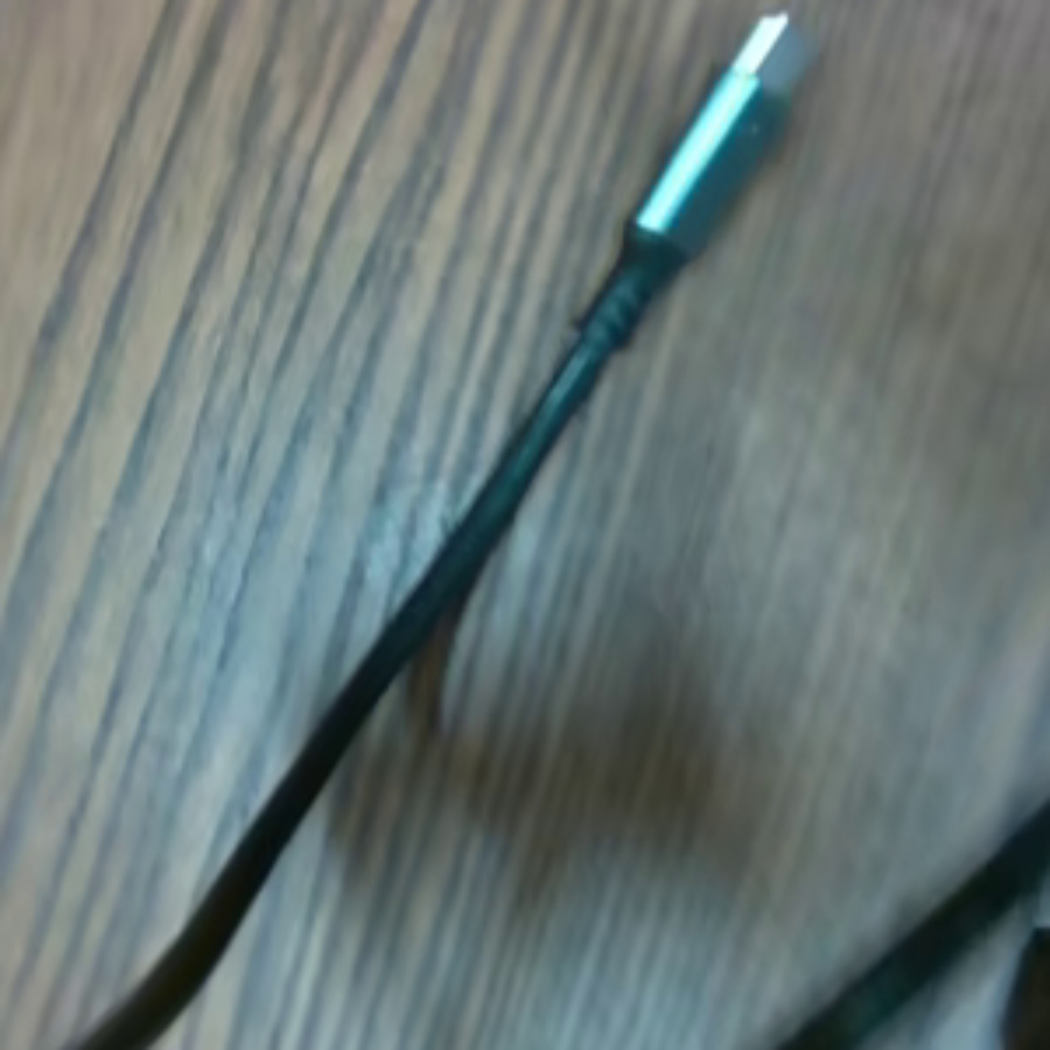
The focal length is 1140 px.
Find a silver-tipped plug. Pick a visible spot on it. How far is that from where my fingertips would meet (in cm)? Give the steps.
Where the fingertips would meet: at (470, 982), depth ~ 9.5 cm
Silver-tipped plug: at (736, 131), depth ~ 14.3 cm
Forward = object depth - fingertip depth = 14.3 - 9.5 = 4.8 cm
Right of the fingertips ~ 3.3 cm
Down from the fingertips ~ -9.0 cm
Straight-line distance = sqrt(forward**2 + right**2 + down**2) = sqrt(4.8**2 + 3.3**2 + (-9.0)**2) = 10.7 cm
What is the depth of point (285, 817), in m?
0.162
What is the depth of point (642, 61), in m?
0.146
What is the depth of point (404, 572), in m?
0.156
